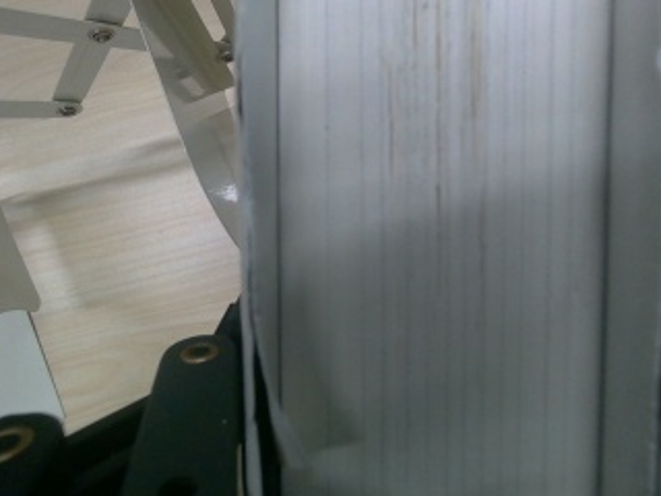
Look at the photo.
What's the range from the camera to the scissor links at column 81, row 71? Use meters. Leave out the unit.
0.191
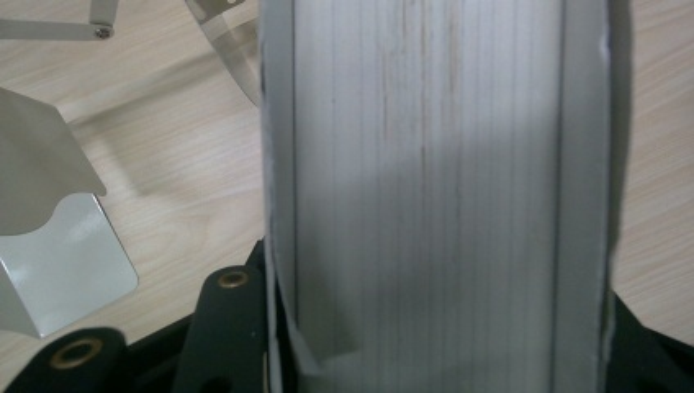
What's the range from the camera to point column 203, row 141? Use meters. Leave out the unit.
0.278
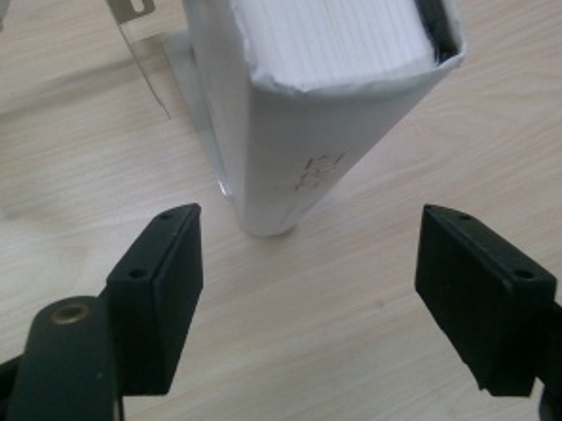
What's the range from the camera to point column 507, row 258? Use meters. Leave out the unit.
0.078
